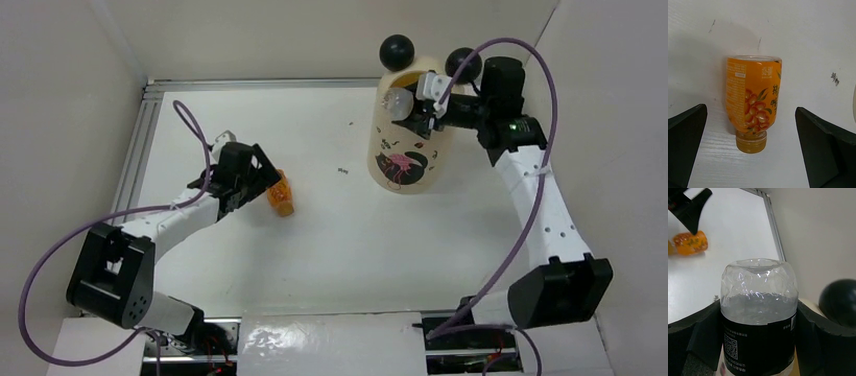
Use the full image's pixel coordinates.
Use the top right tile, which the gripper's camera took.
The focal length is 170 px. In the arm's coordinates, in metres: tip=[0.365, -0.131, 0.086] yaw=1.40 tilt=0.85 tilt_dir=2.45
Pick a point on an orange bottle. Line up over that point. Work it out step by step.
Orange bottle: pixel (753, 99)
Spot straight below the gripper: (738, 102)
Gap right in the picture ≈ 0.011 m
Gap up in the picture ≈ 0.004 m
Picture right, in the arm's axes = (cos(yaw), sin(yaw)) = (cos(1.40), sin(1.40)) = (0.170, 0.985)
Picture up, in the arm's axes = (-sin(yaw), cos(yaw)) = (-0.985, 0.170)
Move = gap right · picture right + gap up · picture up = 0.011 · (0.170, 0.985) + 0.004 · (-0.985, 0.170) = (-0.002, 0.012) m
Goal = tip + move = (0.365, -0.131) + (-0.002, 0.012) = (0.363, -0.119) m
Distance to move = √((-0.002)² + 0.012²) = 0.012 m
Lined up to begin with (within 0.02 m)? 0.012 < 0.02, so yes
